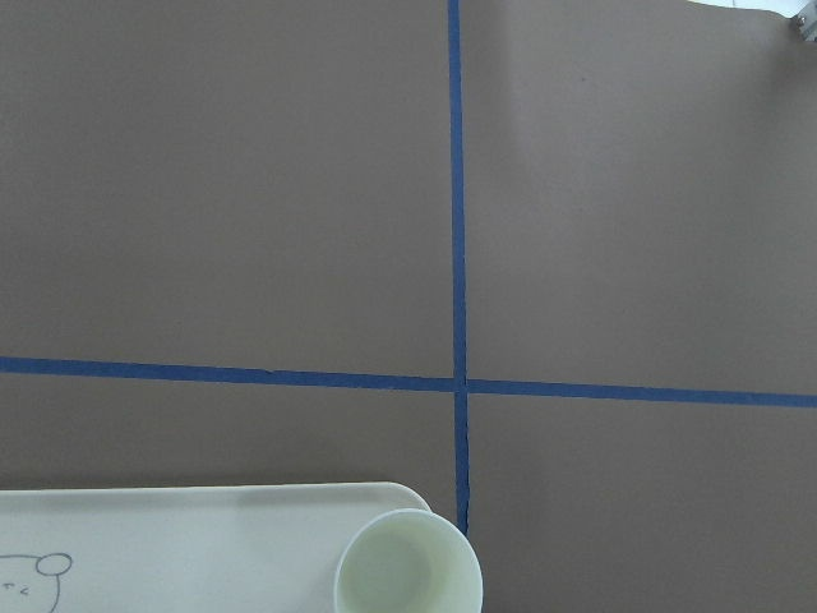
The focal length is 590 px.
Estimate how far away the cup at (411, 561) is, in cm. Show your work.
Actual size: about 8.7 cm
Endpoints: (340, 561), (478, 561)
Apparent size = 478 - 340 = 138 px
Distance from the camera = focal length * actual size / apparent size = 590 * 8.7 / 138 = 37.2 cm
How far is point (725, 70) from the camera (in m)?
0.571
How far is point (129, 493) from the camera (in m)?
0.359
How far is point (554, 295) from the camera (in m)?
0.461
